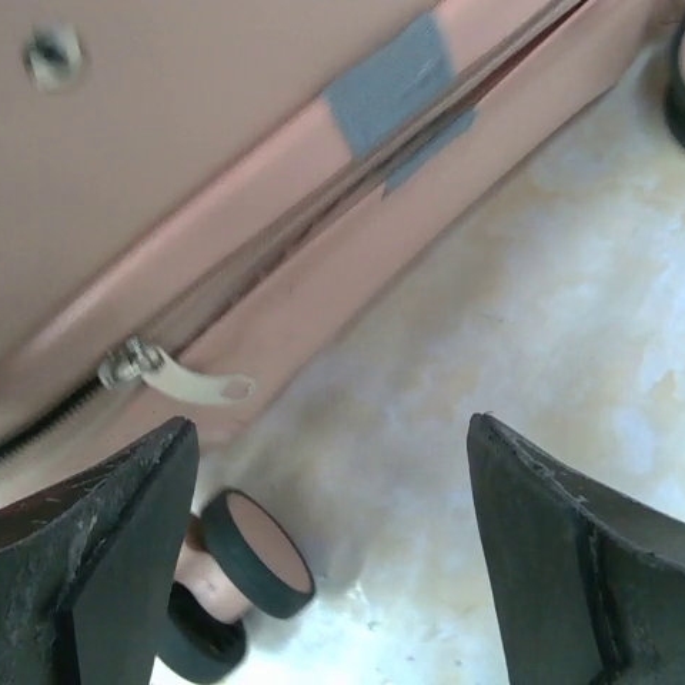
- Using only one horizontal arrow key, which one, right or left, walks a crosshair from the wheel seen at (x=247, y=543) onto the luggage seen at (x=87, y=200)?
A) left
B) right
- A
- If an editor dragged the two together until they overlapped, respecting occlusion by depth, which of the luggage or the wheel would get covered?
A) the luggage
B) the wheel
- B
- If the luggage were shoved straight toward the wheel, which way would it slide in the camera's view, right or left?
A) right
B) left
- A
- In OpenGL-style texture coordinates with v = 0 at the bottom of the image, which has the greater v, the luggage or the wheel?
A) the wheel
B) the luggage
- B
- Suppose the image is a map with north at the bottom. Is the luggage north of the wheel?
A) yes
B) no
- B
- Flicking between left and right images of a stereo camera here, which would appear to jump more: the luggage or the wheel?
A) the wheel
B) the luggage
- B
